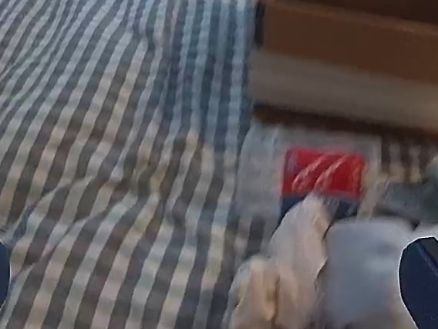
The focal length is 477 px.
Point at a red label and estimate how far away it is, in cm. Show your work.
Pixel: (322, 175)
Endpoints: (282, 171), (362, 175)
Size in the image = sqrt((362 - 282)**2 + (175 - 171)**2) = 80 px
Physical size ~ 4.9 cm
Distance from the camera = focal length * physical size / size in the image = 477 * 4.9 / 80 = 29.2 cm
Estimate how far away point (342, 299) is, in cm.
20.5
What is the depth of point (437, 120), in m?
0.337
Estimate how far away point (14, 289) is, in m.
0.245
